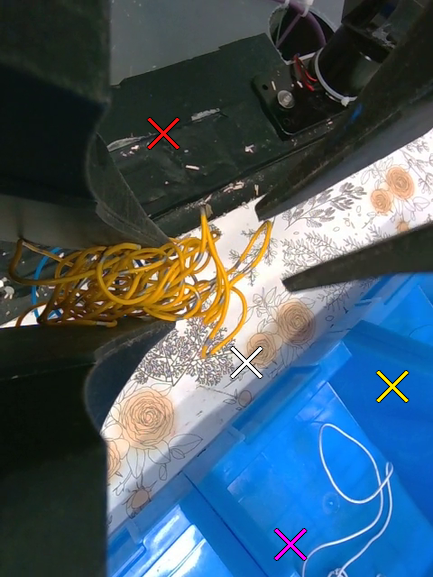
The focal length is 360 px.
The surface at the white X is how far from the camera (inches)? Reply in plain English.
The surface at the white X has a depth from the camera of 11.3 inches.
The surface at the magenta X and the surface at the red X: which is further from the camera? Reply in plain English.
Of the surface at the magenta X and the surface at the red X, the one with the larger depth is the surface at the red X.
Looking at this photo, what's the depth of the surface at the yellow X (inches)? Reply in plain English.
The photo places the surface at the yellow X at a depth of 9.5 inches.
